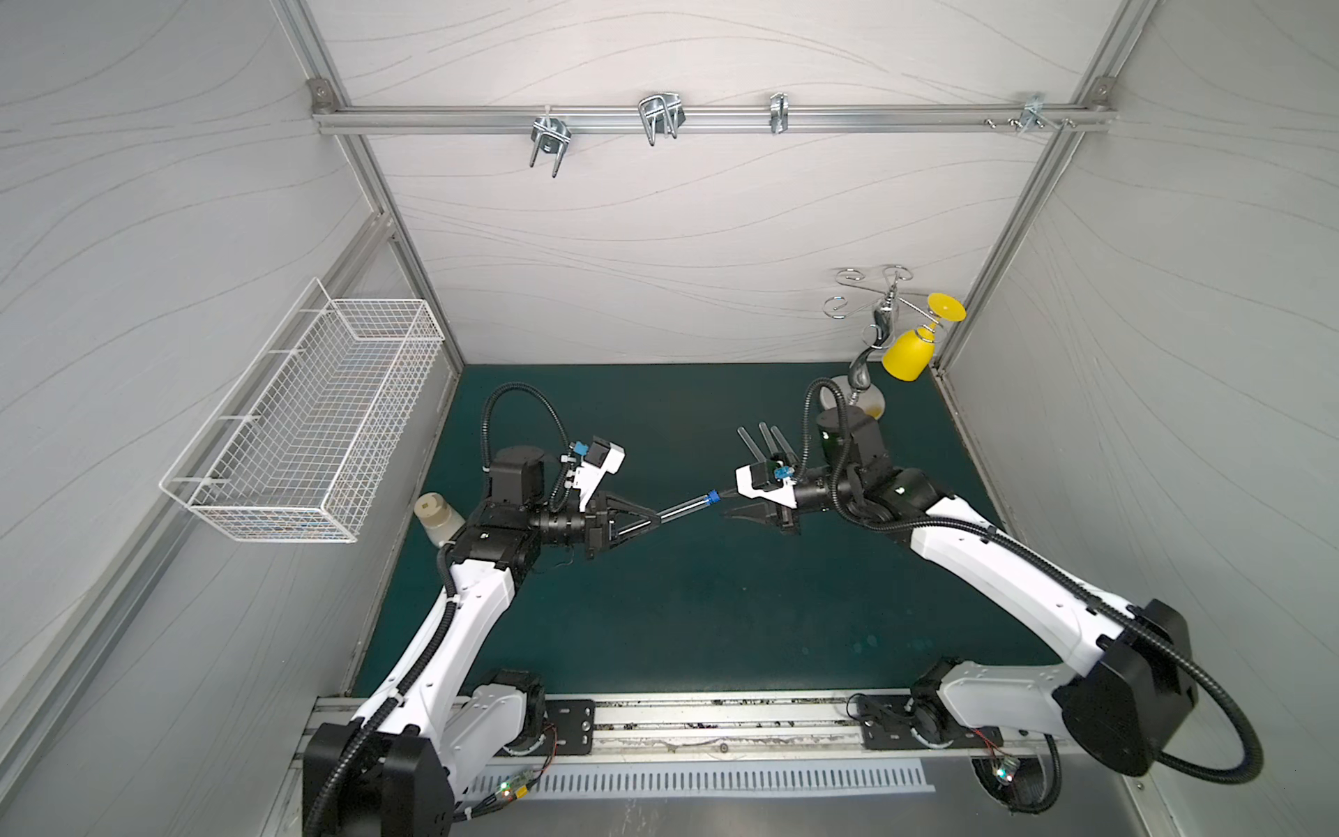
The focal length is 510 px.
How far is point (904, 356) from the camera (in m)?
1.028
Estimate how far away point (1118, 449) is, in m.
0.784
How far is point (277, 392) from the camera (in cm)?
66.6
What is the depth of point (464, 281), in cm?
107.3
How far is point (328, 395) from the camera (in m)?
0.748
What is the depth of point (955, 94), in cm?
82.3
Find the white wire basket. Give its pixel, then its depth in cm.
(285, 451), 67.7 cm
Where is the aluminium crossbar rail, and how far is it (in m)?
(323, 118), 0.778 m
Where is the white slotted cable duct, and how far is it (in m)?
(496, 782), 0.699 m
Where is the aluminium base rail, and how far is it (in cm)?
(634, 732), 75.9 cm
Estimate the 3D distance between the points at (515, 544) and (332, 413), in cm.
37.6
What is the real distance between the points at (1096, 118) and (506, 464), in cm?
103.8
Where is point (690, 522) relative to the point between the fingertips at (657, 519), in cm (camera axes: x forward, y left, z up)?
0.4, -4.6, -0.4
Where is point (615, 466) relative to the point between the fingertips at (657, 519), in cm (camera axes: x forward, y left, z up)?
-3.6, 5.2, 7.7
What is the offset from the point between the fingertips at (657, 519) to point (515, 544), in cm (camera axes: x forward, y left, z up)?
-12.3, 15.3, -0.1
